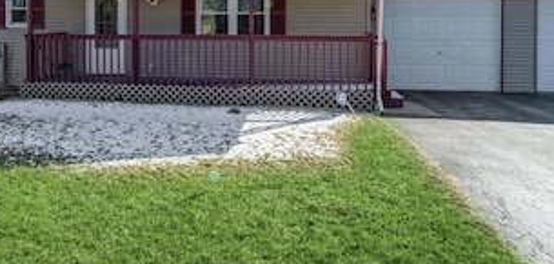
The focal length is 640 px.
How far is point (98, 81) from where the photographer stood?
12.2 meters

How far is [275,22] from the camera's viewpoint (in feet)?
42.1

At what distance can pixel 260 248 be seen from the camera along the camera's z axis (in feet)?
14.6

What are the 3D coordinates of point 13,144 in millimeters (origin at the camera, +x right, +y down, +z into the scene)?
(-3135, 157, 7383)

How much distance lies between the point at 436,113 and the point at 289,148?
4.14m

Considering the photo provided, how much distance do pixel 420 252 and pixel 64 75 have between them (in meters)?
9.83

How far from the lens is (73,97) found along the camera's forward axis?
38.2 ft

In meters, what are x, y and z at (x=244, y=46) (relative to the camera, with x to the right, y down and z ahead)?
(-0.66, -1.68, 12.57)

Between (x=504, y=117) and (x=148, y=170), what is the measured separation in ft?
21.1

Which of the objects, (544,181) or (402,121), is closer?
(544,181)

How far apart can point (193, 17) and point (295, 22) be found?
208 cm

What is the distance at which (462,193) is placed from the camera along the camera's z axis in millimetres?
5887

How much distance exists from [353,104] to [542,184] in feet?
15.9

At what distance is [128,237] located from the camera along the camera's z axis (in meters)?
4.55

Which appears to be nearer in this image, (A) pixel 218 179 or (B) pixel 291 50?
(A) pixel 218 179

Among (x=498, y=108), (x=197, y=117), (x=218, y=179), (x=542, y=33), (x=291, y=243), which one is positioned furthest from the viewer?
(x=542, y=33)

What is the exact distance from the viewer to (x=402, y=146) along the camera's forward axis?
772 centimetres

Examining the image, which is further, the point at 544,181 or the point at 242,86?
the point at 242,86

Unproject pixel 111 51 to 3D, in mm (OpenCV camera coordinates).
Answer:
(-3419, -1647, 12912)

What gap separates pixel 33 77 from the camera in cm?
1191

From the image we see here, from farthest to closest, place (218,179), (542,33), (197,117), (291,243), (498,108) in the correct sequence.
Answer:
(542,33) → (498,108) → (197,117) → (218,179) → (291,243)

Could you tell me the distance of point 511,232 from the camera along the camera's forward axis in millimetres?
4980

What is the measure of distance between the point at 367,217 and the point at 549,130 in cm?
547
